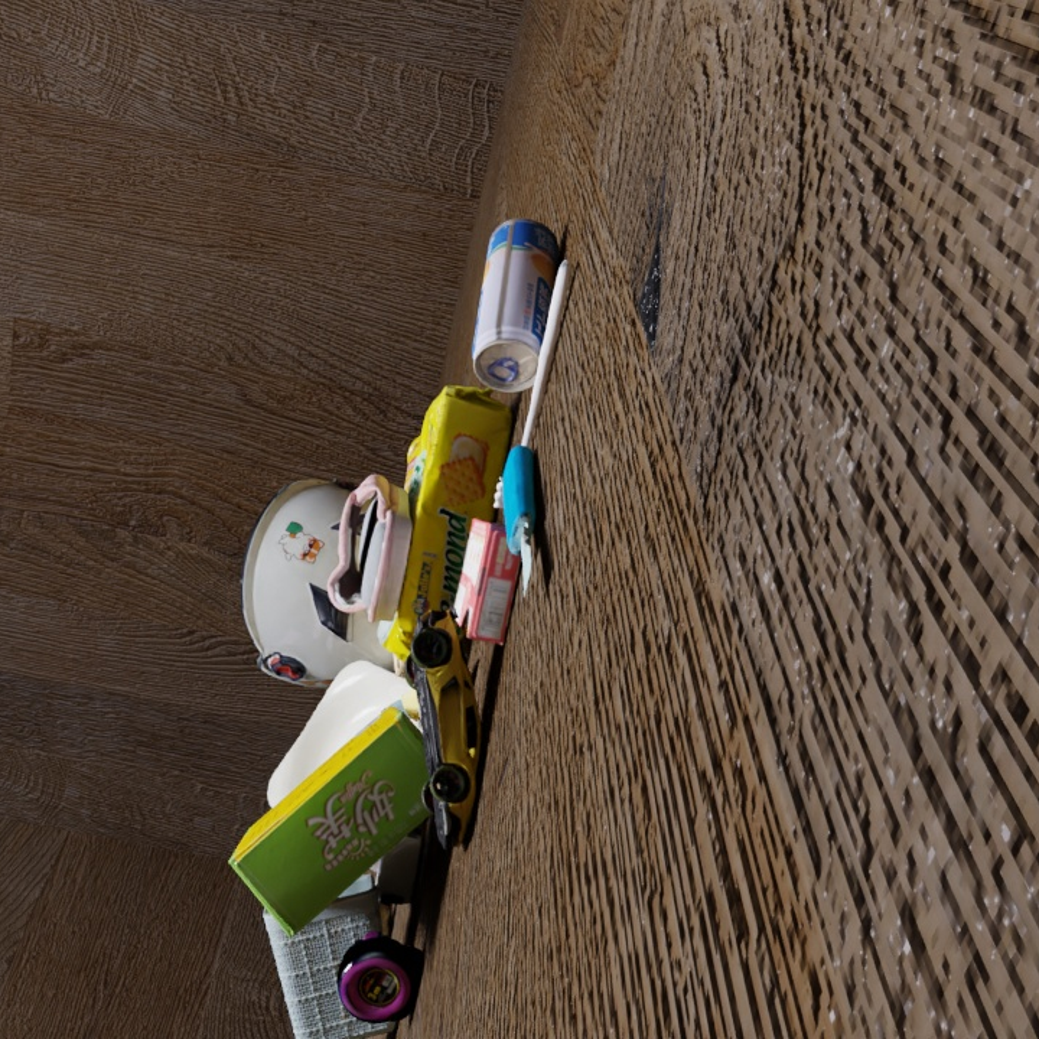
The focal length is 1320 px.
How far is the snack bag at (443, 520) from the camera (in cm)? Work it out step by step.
Endpoints: (467, 386), (404, 660)
Actual span ≈ 23.8 cm
Span in pixels = sqrt((467 - 404)^2 + (660 - 386)^2) = 281 px
Depth = focal length * actual span / span in pixels = 1320 * 23.8 / 281 = 111.8 cm
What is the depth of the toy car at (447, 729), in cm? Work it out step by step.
Endpoints: (430, 611), (466, 843)
Actual span ≈ 15.1 cm
Span in pixels = sqrt((466 - 430)^2 + (843 - 611)^2) = 235 px
Depth = focal length * actual span / span in pixels = 1320 * 15.1 / 235 = 84.8 cm
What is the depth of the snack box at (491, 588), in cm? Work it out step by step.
Endpoints: (500, 523), (474, 640)
Actual span ≈ 8.3 cm
Span in pixels = sqrt((500 - 474)^2 + (640 - 523)^2) = 120 px
Depth = focal length * actual span / span in pixels = 1320 * 8.3 / 120 = 91.3 cm
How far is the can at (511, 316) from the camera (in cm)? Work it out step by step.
Endpoints: (530, 219), (495, 390)
Actual span ≈ 12.7 cm
Span in pixels = sqrt((530 - 495)^2 + (390 - 219)^2) = 175 px
Depth = focal length * actual span / span in pixels = 1320 * 12.7 / 175 = 95.8 cm
